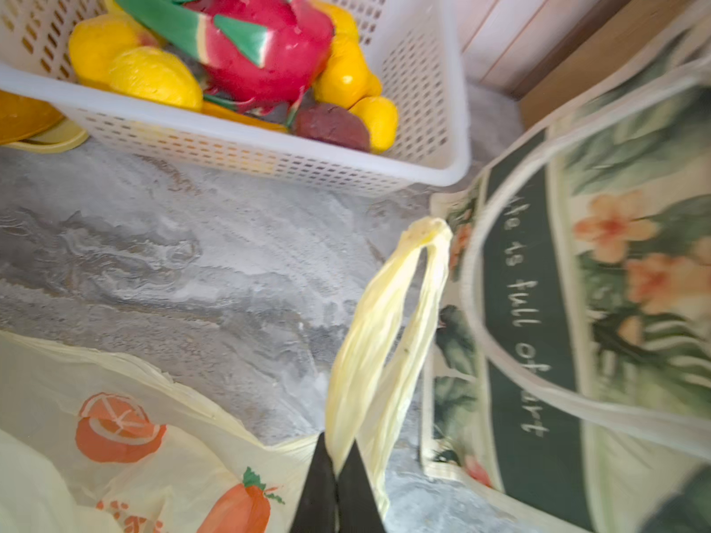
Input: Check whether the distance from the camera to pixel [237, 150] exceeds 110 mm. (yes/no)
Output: yes
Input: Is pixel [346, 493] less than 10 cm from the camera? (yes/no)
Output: yes
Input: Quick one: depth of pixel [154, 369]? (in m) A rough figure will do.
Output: ~0.23 m
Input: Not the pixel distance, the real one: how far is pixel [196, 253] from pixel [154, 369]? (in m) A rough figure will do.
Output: ~0.10 m
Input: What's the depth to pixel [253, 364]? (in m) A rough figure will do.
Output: ~0.26 m
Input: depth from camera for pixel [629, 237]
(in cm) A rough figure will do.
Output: ~18 cm
